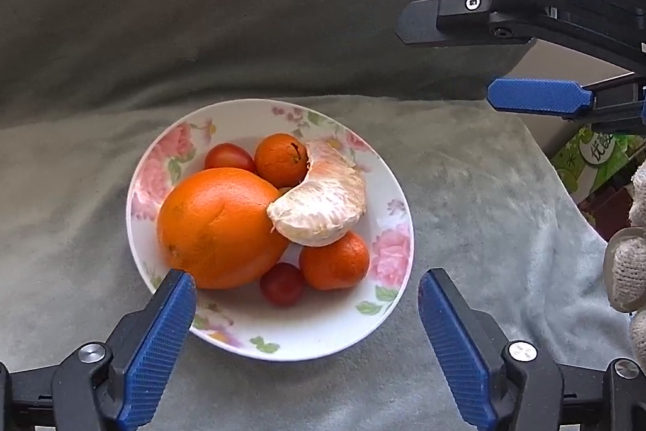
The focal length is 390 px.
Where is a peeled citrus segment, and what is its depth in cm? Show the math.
Location: (323, 207)
Edge pixels: (298, 185), (357, 221)
Span in pixels = √((357 − 298)² + (221 − 185)²) = 69 px
Real span ≈ 3.6 cm
Depth = focal length × real span / span in pixels = 390 × 3.6 / 69 = 20.3 cm
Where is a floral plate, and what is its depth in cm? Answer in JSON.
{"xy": [236, 321], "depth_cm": 19.5}
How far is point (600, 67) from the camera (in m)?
0.507
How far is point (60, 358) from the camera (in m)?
0.166
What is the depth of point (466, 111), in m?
0.404
